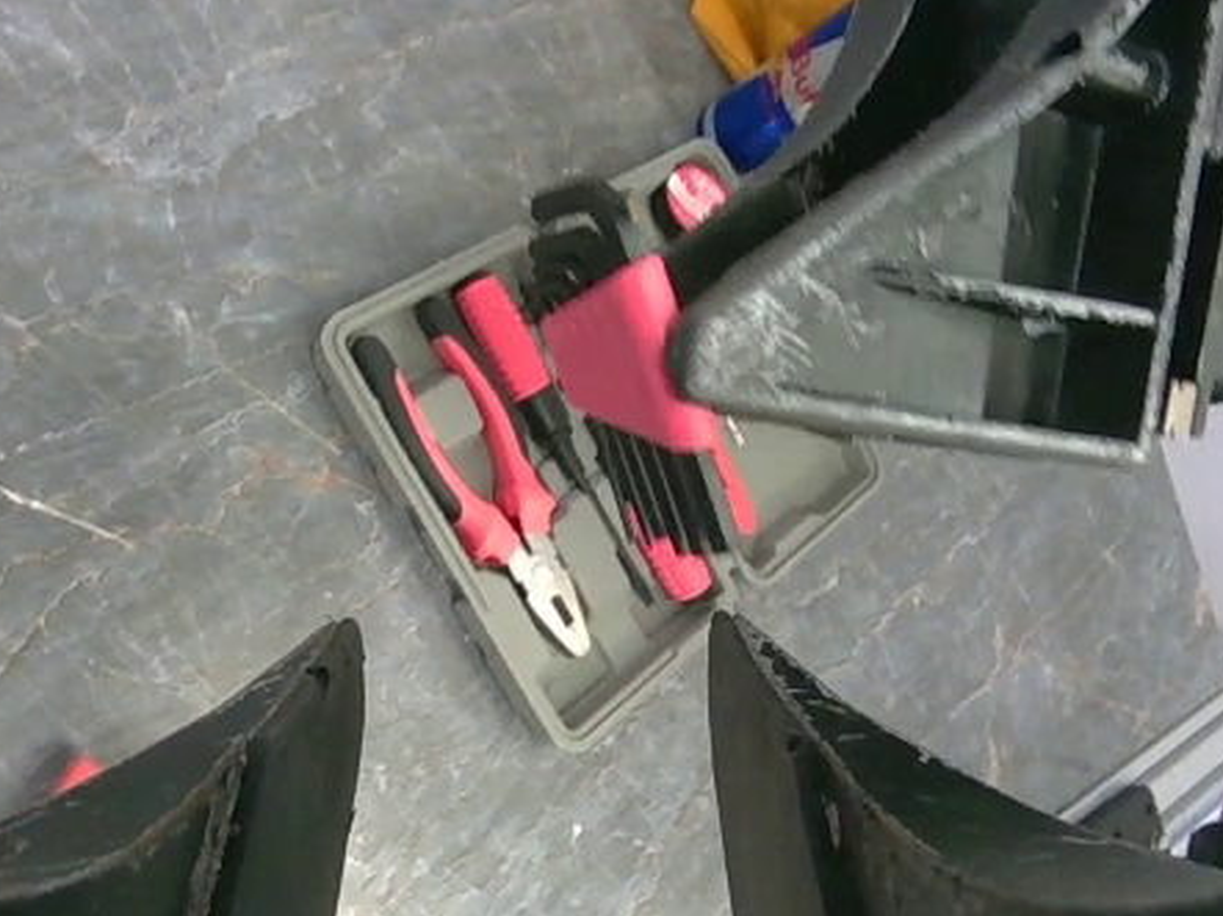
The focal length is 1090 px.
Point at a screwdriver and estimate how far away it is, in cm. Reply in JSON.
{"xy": [496, 322], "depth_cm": 45.9}
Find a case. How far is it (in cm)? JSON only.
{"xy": [803, 480], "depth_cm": 57.4}
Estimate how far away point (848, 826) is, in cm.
8.3
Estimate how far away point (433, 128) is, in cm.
48.8
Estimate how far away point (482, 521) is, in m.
0.439
